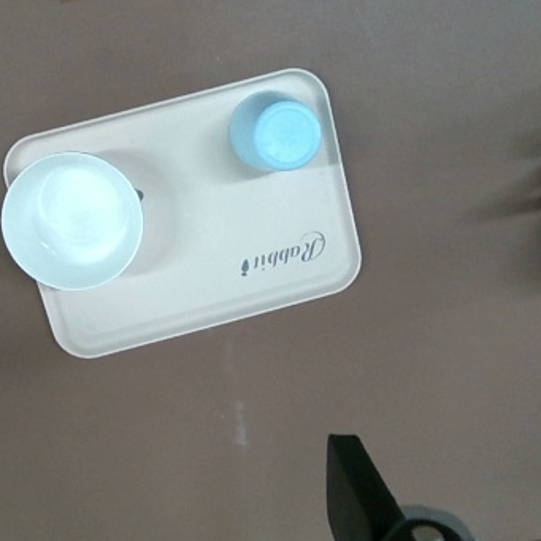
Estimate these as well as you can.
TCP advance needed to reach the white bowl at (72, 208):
15.8 inches
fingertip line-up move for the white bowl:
3.8 inches to the left / 1.3 inches up
